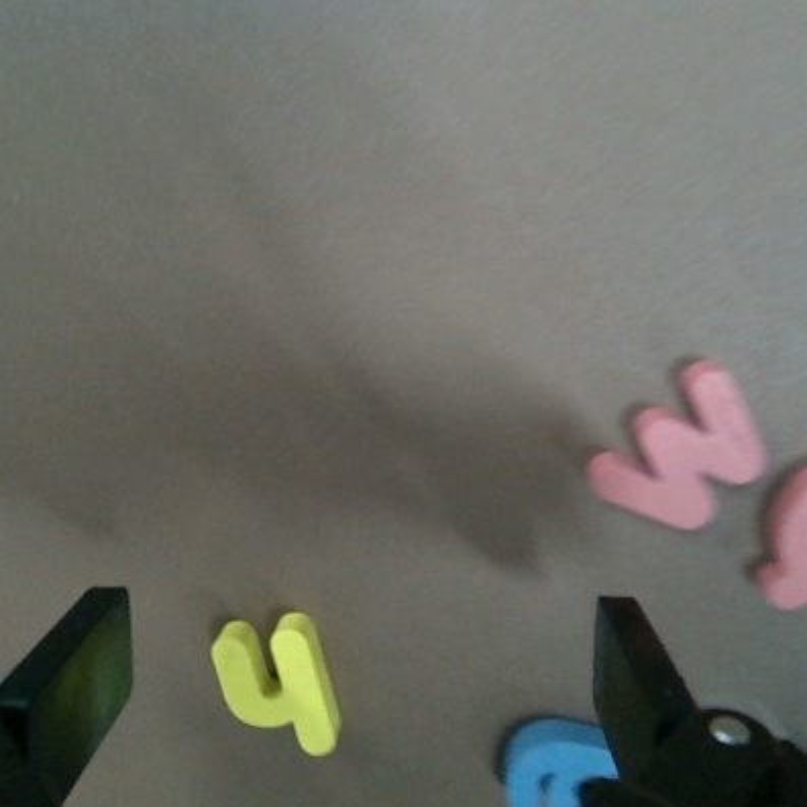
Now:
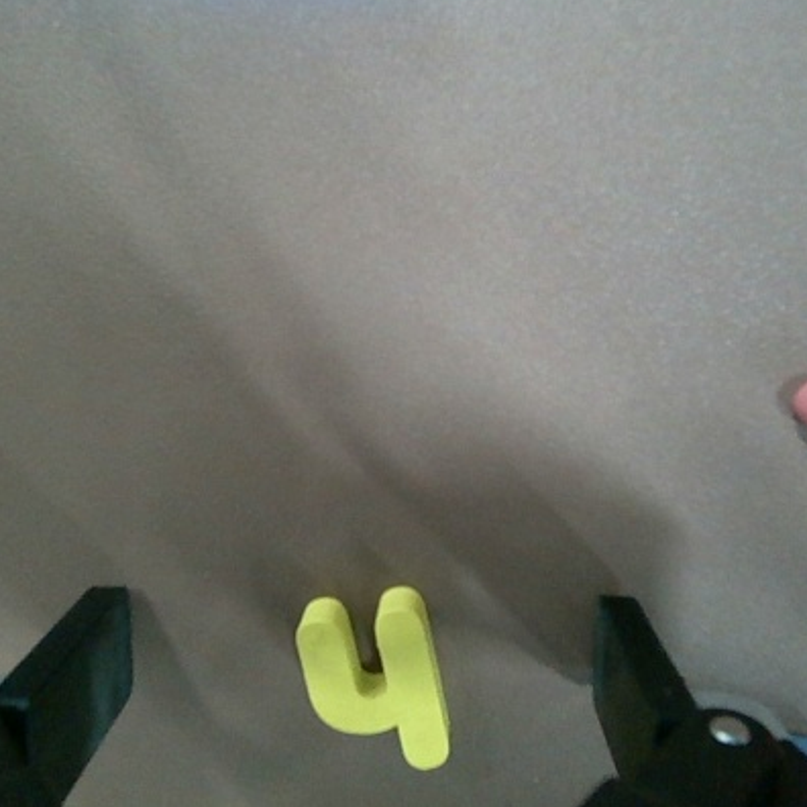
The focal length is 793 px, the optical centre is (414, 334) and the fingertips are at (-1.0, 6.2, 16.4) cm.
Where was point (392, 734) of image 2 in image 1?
[289, 728]
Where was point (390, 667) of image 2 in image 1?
[285, 676]
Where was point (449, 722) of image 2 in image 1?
[336, 720]
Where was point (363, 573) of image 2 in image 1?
[267, 600]
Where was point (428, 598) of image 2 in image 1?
[319, 622]
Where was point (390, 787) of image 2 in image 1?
[289, 769]
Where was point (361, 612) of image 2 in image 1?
[264, 630]
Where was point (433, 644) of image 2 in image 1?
[322, 659]
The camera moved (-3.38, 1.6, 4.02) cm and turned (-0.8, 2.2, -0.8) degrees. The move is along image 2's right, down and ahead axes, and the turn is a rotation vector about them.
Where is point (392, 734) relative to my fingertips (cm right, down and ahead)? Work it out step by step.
Same point in image 1: (289, 728)
Lens distortion: small
Without the rotation = (289, 728) rotated by (0.8, -2.2, 0.8) degrees = (253, 715)
Parallax in x = 253 − 392 = -139 px
Pixels from centre = 253 − 414 = -161 px
Depth = (focal length × move right − pixels from centre × move ahead) / parallax = (793 × (-3.38) − (-161) × 4.02) / (-139) = (-2680.34 − (-647.22)) / (-139) = -2033.12 / (-139) = 14.6 cm
Right of the camera = (x − centre x) × depth / focal length = (392 − 414) × 14.6 / 793 = -0.4 cm
Down from the camera = (y − centre y) × depth / focal length = (734 − 334) × 14.6 / 793 = 7.4 cm
Offset = (right, down, depth) − fingertips = (-0.4, 7.4, 14.6) − (-1.0, 6.2, 16.4) = (0.6, 1.2, -1.8) cm
Between the fingers? maybe
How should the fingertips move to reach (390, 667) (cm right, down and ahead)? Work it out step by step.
Same point in image 1: (285, 676)
Lens distortion: small
Without the rotation = (285, 676) rotated by (0.8, -2.2, 0.8) degrees = (250, 663)
Parallax in x = 250 − 390 = -140 px
Pixels from centre = 250 − 414 = -164 px
Depth = (focal length × move right − pixels from centre × move ahead) / parallax = (793 × (-3.38) − (-164) × 4.02) / (-140) = (-2680.34 − (-659.28)) / (-140) = -2021.06 / (-140) = 14.4 cm
Right of the camera = (x − centre x) × depth / focal length = (390 − 414) × 14.4 / 793 = -0.4 cm
Down from the camera = (y − centre y) × depth / focal length = (667 − 334) × 14.4 / 793 = 6.0 cm
Offset = (right, down, depth) − fingertips = (-0.4, 6.0, 14.4) − (-1.0, 6.2, 16.4) = (0.6, -0.2, -2.0) cm
Between the fingers? yes
